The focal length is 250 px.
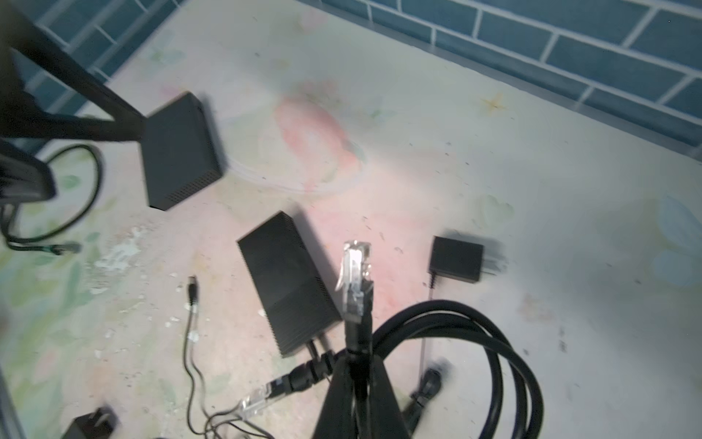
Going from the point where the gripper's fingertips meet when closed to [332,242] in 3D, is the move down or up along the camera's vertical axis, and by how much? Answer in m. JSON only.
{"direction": "up", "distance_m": 0.034}

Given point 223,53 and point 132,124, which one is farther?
point 223,53

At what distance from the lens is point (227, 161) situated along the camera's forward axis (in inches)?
14.87

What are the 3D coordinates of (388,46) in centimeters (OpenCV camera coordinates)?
(4.9, -26.4, 38.2)

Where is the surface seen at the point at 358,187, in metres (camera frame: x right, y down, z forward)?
(0.002, -0.050, 0.322)

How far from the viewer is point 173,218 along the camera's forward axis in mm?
366

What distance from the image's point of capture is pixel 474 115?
1.050 feet

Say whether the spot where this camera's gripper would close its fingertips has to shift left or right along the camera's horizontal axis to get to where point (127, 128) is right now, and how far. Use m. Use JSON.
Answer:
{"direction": "left", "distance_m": 0.120}

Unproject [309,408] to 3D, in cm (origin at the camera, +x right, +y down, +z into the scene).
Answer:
(-5.0, 17.5, 25.8)

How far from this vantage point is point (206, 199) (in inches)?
14.35

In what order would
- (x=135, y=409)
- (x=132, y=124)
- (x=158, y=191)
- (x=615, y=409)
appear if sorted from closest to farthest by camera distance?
(x=132, y=124)
(x=615, y=409)
(x=135, y=409)
(x=158, y=191)

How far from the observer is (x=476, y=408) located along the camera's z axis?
23.1cm

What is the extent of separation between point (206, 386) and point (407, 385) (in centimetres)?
22.9

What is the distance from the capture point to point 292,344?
10.00 inches

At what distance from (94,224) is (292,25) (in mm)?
452

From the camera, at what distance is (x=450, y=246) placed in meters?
0.253

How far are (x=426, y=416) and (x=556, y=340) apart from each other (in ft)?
0.462

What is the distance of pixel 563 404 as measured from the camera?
0.220 meters

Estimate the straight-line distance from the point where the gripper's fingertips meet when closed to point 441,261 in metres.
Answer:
0.179

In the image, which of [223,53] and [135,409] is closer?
[135,409]

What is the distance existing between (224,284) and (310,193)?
15.6 centimetres

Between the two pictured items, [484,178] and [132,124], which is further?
[484,178]

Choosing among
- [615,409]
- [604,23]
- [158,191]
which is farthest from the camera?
[158,191]

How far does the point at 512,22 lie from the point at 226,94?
1.409ft

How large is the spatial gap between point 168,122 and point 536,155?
522mm

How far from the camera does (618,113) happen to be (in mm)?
301

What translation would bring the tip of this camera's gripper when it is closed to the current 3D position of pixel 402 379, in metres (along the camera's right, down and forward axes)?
(0.046, 0.091, 0.155)
